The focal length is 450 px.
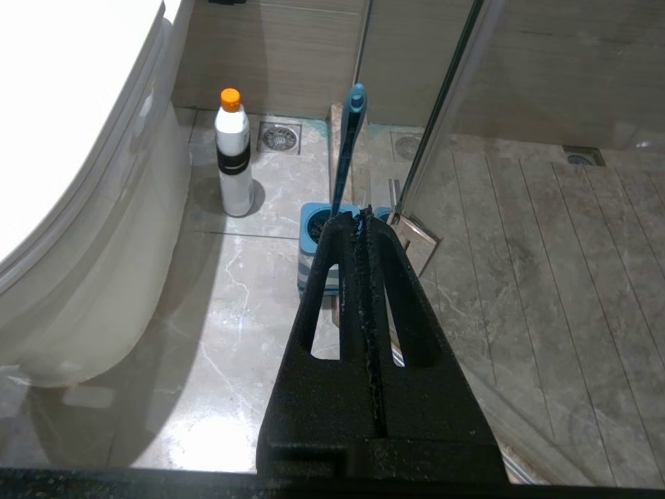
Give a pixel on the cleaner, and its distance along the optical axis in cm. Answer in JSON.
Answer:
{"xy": [233, 154], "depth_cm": 74.8}

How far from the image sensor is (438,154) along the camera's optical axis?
42.5 cm

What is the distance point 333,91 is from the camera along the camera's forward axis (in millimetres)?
1008

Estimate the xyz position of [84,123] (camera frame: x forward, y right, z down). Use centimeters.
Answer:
(40.0, -23.1, -11.7)

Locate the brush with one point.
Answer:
[348, 150]

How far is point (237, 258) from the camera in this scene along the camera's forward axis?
0.836m

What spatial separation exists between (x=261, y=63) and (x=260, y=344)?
0.592 meters

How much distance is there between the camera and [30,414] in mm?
653

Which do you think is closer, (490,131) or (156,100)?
(490,131)

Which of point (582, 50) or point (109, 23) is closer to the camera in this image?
point (582, 50)

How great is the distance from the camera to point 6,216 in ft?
1.115

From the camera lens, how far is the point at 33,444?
2.076 ft

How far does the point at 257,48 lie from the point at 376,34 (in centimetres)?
24.8

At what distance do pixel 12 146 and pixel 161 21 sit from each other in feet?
0.834

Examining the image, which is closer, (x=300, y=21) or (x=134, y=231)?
(x=134, y=231)

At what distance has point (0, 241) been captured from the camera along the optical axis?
1.079 feet

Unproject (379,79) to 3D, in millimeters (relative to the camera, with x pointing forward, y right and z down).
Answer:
(939, 96, -357)

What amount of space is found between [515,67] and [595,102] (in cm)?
6.2

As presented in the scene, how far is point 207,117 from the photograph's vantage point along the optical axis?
3.338ft
